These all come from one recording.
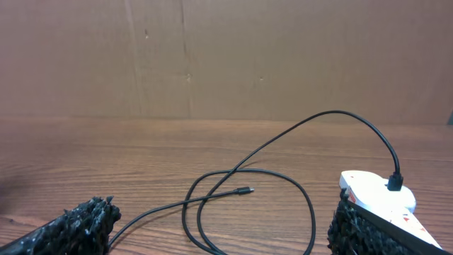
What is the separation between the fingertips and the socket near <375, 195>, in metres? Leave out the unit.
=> 0.270
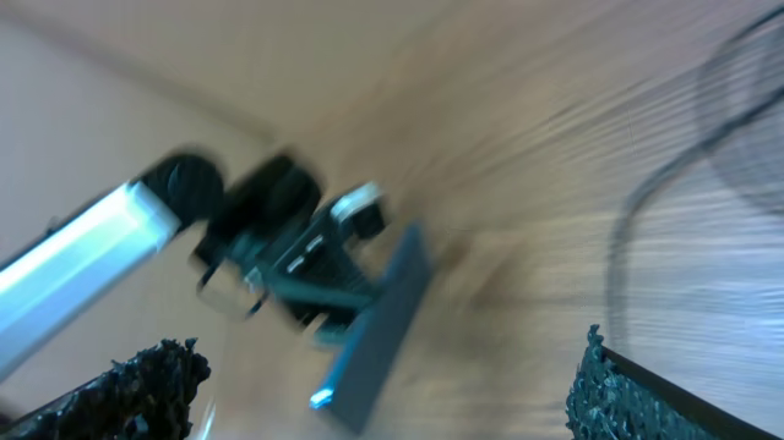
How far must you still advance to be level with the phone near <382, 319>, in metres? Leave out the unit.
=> 0.161
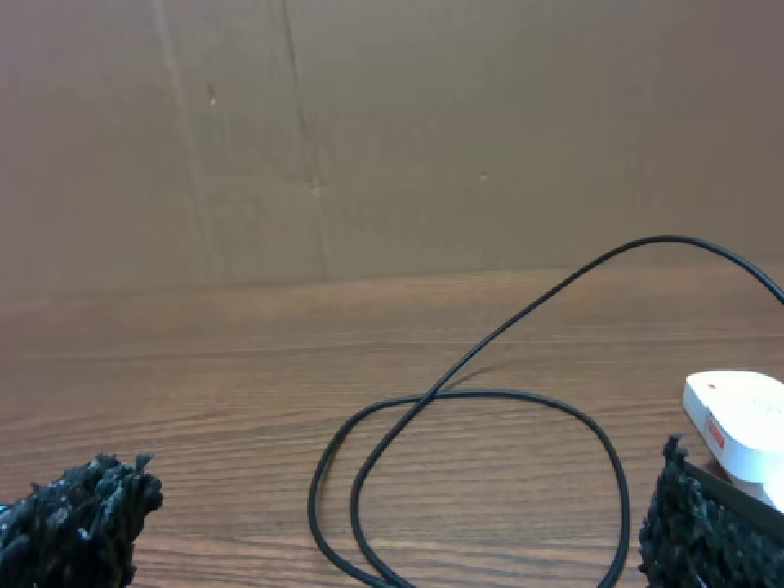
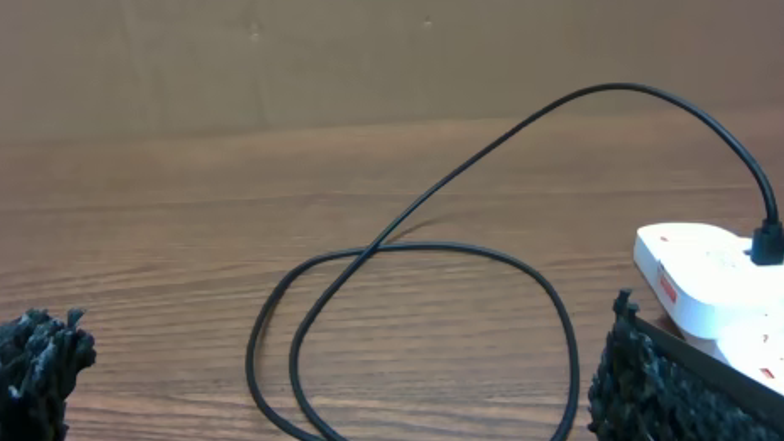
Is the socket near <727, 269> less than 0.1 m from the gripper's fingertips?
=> no
